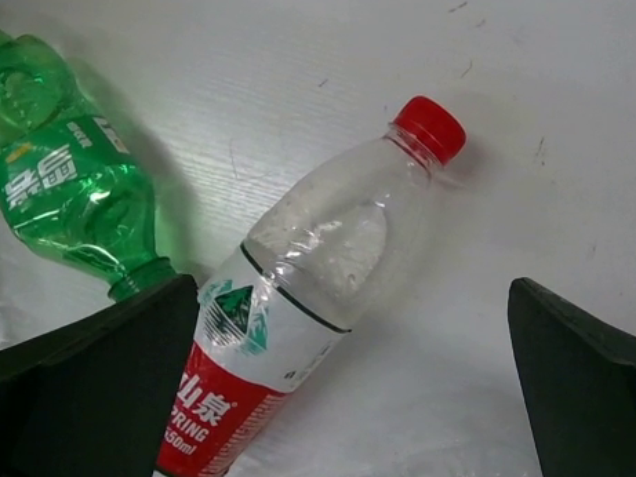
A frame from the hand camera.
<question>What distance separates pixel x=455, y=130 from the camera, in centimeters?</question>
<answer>About 23.3 centimeters.</answer>
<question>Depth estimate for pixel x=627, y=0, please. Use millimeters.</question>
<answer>About 256 millimeters.</answer>
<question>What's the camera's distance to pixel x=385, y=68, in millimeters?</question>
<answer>About 279 millimeters.</answer>
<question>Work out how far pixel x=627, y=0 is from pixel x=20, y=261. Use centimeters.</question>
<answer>About 35.1 centimeters.</answer>
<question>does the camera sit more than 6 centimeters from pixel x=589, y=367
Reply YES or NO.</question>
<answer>YES.</answer>
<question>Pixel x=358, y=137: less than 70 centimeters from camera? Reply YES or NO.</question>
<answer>YES.</answer>
